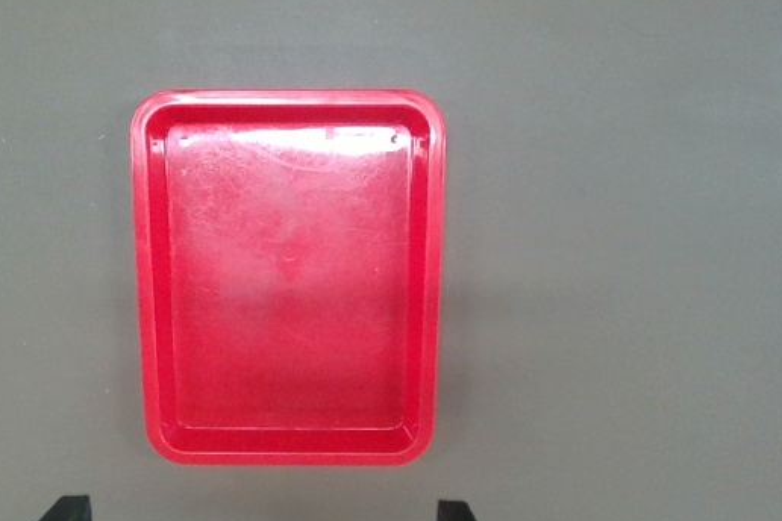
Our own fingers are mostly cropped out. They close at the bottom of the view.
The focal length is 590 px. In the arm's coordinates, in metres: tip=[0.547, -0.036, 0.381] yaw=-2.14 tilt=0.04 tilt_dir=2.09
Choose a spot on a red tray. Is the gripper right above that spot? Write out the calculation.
Red tray: at (287, 282)
Spot straight below the gripper: (300, 300)
Offset right in the image ≈ -0.012 m
Offset up in the image ≈ 0.016 m
Image right, in the arm's axes = (cos(yaw), sin(yaw)) = (cos(-2.14), sin(-2.14)) = (-0.539, -0.842)
Image up, in the arm's axes = (-sin(yaw), cos(yaw)) = (0.842, -0.539)
Move = offset right × image right + offset up × image up = -0.012 × (-0.539, -0.842) + 0.016 × (0.842, -0.539) = (0.020, 0.001) m
New position = tip + move = (0.547, -0.036) + (0.020, 0.001) = (0.567, -0.035) m
Length of the move = √(0.020² + 0.001²) = 0.02002 m
Lined up (within 0.02 m)? 0.02002 ≥ 0.02, so no
